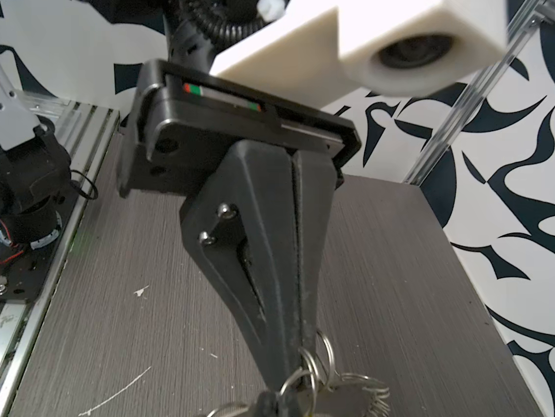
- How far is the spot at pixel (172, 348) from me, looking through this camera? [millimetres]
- 406 mm.
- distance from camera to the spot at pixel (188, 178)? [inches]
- The depth is 5.3 in.
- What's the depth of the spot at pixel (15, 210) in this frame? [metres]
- Its depth is about 0.378 m.
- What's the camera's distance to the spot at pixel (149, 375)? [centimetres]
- Close to 37.9 cm.
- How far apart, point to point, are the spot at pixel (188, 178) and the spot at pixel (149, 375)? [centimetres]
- About 33.3 cm, straight-line.
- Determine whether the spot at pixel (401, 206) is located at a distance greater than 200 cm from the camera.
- No
